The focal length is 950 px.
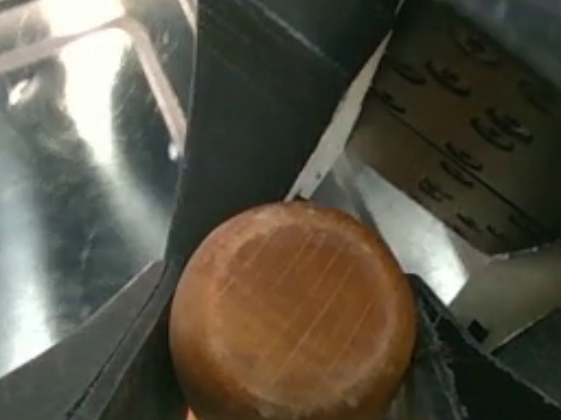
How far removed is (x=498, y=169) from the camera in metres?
0.137

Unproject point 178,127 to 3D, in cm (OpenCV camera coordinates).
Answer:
(-3.4, -2.8, 31.9)

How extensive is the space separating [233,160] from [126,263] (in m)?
0.179

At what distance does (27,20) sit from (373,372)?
0.847 feet

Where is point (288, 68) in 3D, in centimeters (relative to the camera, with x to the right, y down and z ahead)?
(0.1, -1.6, 11.0)

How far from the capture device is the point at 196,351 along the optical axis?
103 mm

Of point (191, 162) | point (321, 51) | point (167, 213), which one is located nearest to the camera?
point (321, 51)

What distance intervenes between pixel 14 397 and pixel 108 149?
0.226 metres

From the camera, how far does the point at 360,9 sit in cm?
10.5

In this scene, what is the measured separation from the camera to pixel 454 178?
15.5 cm

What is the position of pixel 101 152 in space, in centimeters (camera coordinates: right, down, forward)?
(-5.8, -1.9, 31.5)

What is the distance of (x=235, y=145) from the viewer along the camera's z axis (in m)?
0.129

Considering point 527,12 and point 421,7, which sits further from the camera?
point 421,7

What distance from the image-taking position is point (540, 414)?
0.290ft

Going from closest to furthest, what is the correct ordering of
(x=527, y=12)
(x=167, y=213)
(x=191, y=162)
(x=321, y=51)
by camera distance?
(x=527, y=12)
(x=321, y=51)
(x=191, y=162)
(x=167, y=213)

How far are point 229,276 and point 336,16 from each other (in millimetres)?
31

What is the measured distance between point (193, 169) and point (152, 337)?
0.032m

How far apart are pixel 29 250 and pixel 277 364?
21.7 centimetres

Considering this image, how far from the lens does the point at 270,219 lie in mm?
107

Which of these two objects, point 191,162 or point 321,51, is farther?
point 191,162

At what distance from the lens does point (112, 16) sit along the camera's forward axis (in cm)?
33.0

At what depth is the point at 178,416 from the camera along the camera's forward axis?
0.131m
